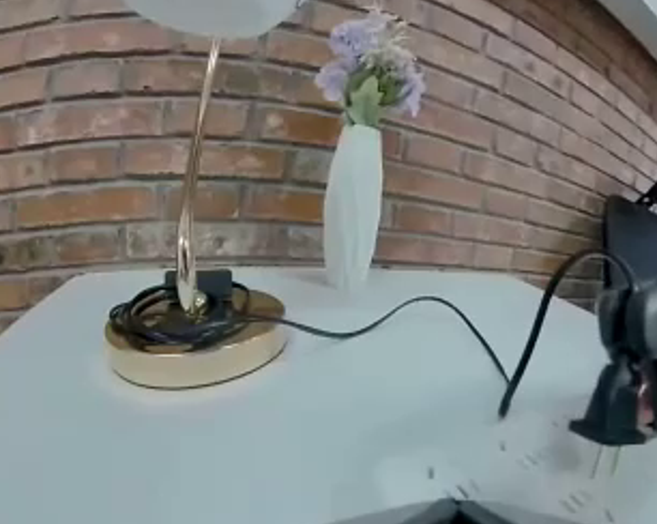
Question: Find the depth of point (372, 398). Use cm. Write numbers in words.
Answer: twenty-one centimetres

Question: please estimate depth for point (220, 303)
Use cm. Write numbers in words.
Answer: twenty-eight centimetres

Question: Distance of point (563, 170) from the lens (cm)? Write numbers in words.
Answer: sixty-three centimetres

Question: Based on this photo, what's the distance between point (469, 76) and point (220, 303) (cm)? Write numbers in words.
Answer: fifty-six centimetres

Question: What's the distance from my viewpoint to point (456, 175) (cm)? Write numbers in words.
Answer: fifty-eight centimetres

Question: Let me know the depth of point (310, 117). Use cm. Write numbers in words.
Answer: fifty-two centimetres

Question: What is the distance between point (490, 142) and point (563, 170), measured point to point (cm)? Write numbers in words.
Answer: twenty-three centimetres

